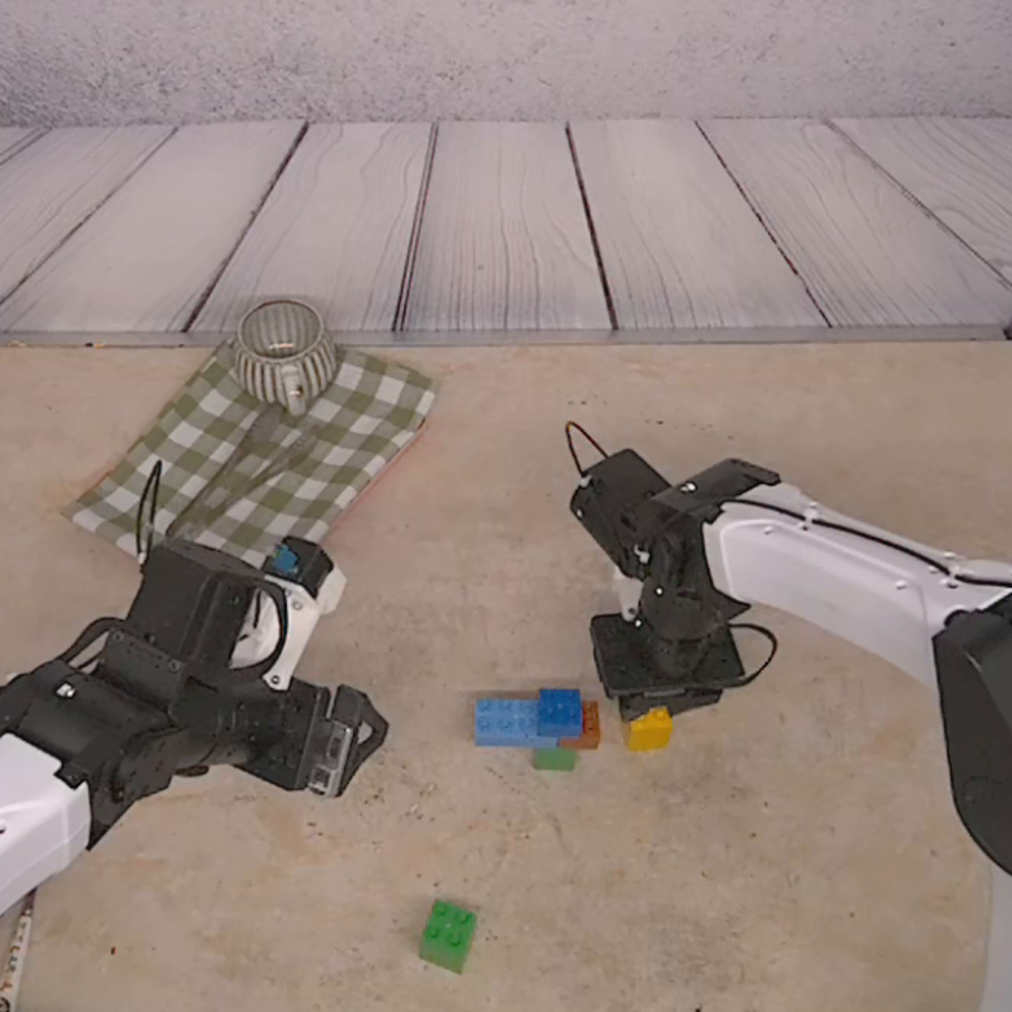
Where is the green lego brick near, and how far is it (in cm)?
(448, 934), 81.2 cm
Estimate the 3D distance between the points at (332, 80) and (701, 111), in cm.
34.0
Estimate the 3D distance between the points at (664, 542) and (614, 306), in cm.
57.7
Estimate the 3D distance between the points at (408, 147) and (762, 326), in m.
0.447
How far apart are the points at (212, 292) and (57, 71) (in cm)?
28.2
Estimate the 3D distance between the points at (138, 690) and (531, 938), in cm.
39.6
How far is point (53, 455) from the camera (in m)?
1.140
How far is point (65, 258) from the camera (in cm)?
119.9
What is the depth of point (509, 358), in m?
1.226
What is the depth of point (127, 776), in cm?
56.8
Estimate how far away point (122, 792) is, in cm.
56.8
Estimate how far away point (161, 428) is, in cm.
114.1
